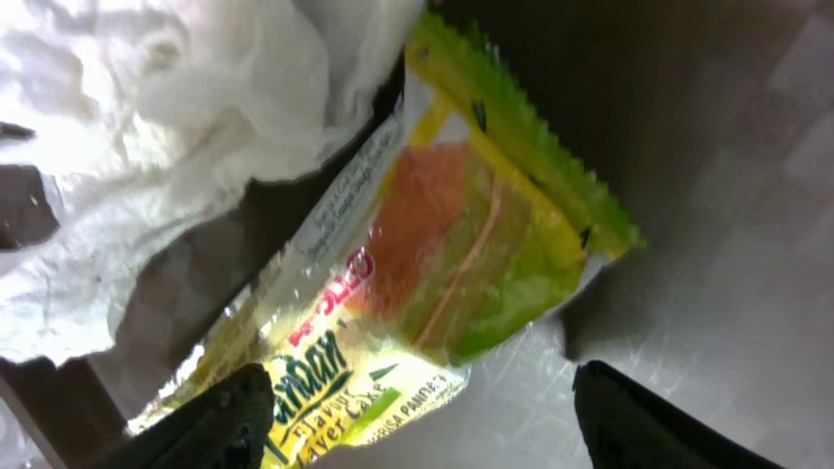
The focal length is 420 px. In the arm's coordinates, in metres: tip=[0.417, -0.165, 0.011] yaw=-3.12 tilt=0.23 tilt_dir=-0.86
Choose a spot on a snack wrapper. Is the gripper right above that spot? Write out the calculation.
Snack wrapper: pixel (392, 332)
Going straight down, the gripper lands at: (415, 385)
Offset right in the image: about -0.005 m
Offset up in the image: about 0.016 m
Image right, in the arm's axes = (cos(yaw), sin(yaw)) = (cos(-3.12), sin(-3.12)) = (-1.000, -0.022)
Image up, in the arm's axes = (-sin(yaw), cos(yaw)) = (0.022, -1.000)
Move = offset right * image right + offset up * image up = -0.005 * (-1.000, -0.022) + 0.016 * (0.022, -1.000) = (0.005, -0.016) m
Target = tip + move = (0.417, -0.165) + (0.005, -0.016) = (0.422, -0.181) m
Length of the move = sqrt(0.005^2 + (-0.016)^2) = 0.017 m
Lined up (within 0.02 m)? 0.017 < 0.02, so yes
